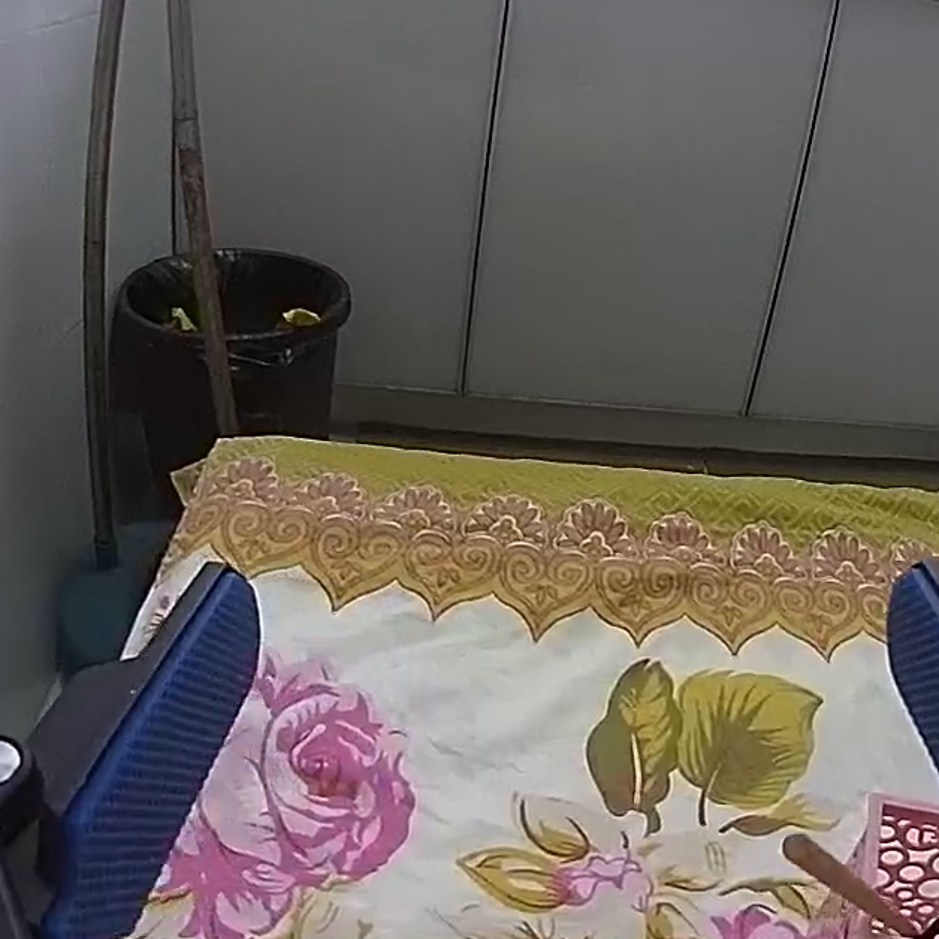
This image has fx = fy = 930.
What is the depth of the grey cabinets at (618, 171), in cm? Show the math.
Actual size ~ 38.6 cm
Edge pixels: (492, 153), (793, 197)
Size in pixels = sqrt((793 - 492)**2 + (197 - 153)**2) = 304 px
Depth = focal length * actual size / size in pixels = 930 * 38.6 / 304 = 118.1 cm
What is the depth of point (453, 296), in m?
1.169
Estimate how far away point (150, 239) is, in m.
1.023
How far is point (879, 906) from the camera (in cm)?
26.5
